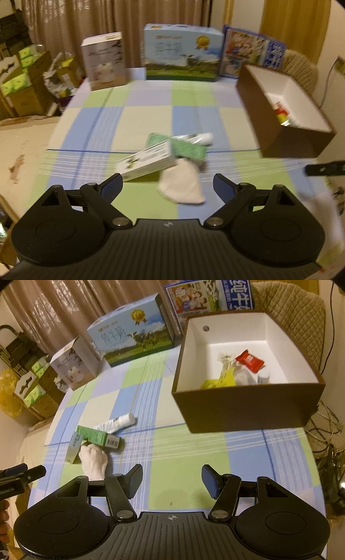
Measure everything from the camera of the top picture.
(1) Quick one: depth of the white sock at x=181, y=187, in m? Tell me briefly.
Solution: Looking through the camera, the white sock at x=181, y=187 is about 0.267 m away.
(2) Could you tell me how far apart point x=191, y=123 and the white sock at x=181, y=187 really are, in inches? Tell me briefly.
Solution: Straight-line distance, point x=191, y=123 to the white sock at x=181, y=187: 8.1 in.
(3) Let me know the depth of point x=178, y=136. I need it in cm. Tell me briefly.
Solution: Seen from the camera, point x=178, y=136 lies at a depth of 37.9 cm.
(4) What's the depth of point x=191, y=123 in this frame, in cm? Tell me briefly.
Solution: From the viewpoint of this photo, point x=191, y=123 is 42.9 cm away.
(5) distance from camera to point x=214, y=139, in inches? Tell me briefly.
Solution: Along the camera's viewing axis, point x=214, y=139 is 15.5 in out.
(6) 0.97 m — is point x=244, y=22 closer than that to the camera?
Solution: yes
